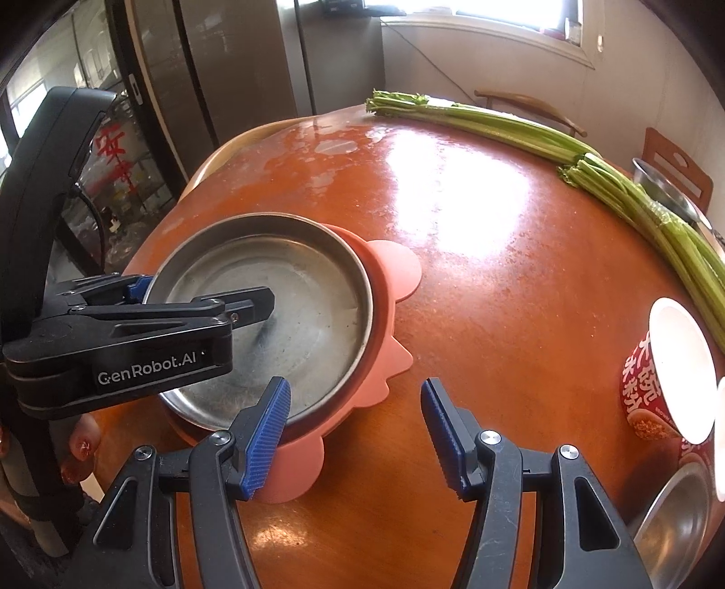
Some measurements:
how far apart the table at (498, 294) and pixel (318, 540)
[mm] -> approx. 195 mm
Next: depth of pixel (381, 87) minus depth of pixel (461, 326). [mm] -> approx. 789 mm
Assess if the pink scalloped plate at (389, 281) is at a larger distance from the camera than the table at (498, 294). Yes or no? -> no
From the camera's viewpoint, is pixel (318, 540) closer in than pixel (516, 302)? Yes or no? -> yes
Could you figure out which of pixel (215, 452) and pixel (367, 349) is farther away? -> pixel (367, 349)
For this image, determine the depth of pixel (486, 380). [mm] -> approx. 151 mm
